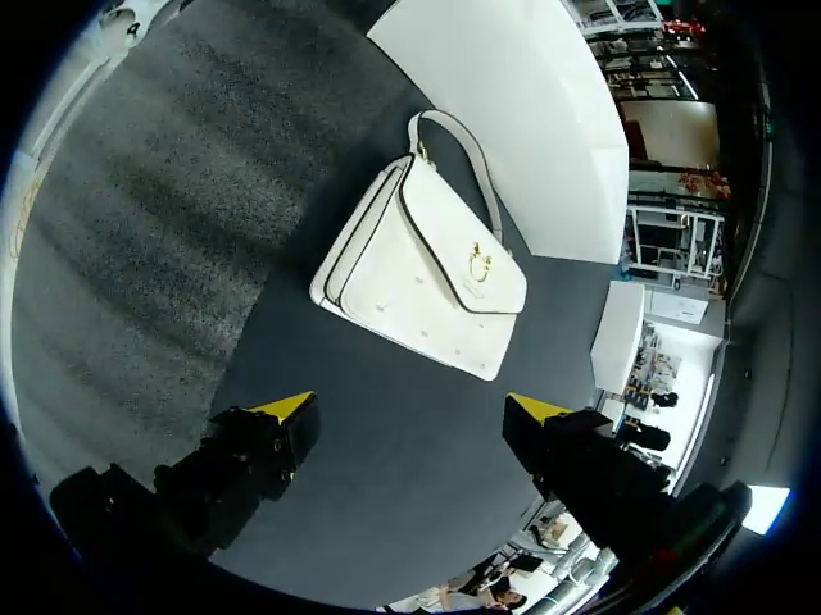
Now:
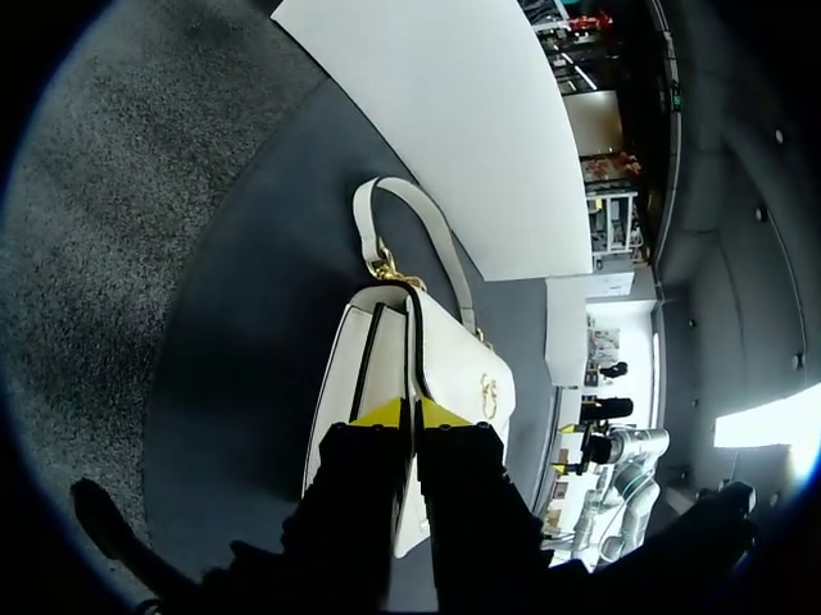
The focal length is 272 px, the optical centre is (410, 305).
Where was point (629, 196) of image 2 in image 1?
[715, 220]
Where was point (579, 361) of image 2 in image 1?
[622, 366]
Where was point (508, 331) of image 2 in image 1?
[552, 307]
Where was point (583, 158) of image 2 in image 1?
[677, 170]
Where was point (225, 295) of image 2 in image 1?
[334, 217]
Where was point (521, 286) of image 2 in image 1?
[576, 273]
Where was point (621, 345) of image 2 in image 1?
[678, 375]
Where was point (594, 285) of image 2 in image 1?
[669, 305]
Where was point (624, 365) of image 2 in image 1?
[674, 397]
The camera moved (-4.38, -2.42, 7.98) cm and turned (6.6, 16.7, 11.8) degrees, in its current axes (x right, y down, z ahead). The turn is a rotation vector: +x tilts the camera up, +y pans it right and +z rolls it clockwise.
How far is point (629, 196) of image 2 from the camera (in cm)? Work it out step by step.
Same point in image 1: (715, 220)
Lens distortion: too large to triangulate
Estimated depth ≈ 213.8 cm
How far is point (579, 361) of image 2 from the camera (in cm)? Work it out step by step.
Same point in image 1: (622, 366)
Lens distortion: too large to triangulate
Estimated depth ≈ 73.3 cm
